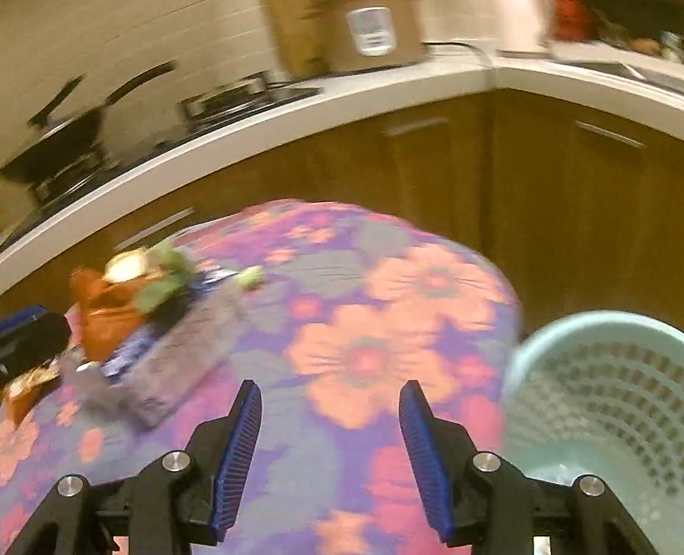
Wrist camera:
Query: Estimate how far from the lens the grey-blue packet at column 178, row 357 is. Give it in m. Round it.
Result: 0.26 m.
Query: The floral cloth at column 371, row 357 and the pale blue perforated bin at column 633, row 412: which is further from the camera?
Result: The pale blue perforated bin.
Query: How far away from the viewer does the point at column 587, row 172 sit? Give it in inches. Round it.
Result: 23 in.
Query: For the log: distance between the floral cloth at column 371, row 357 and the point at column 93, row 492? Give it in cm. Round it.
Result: 21 cm.
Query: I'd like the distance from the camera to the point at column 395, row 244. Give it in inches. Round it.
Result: 14 in.
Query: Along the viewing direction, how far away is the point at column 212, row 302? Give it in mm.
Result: 276 mm.
